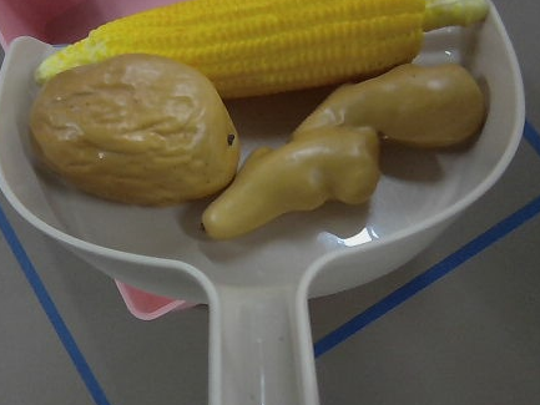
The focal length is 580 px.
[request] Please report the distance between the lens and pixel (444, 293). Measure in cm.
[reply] 44.3 cm
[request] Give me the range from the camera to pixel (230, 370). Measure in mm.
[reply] 145 mm
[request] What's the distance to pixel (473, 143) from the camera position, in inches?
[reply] 8.9 in
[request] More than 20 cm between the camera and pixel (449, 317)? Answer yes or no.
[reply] Yes
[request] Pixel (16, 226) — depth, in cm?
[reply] 49.2 cm
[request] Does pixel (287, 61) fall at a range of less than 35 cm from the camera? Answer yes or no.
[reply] Yes
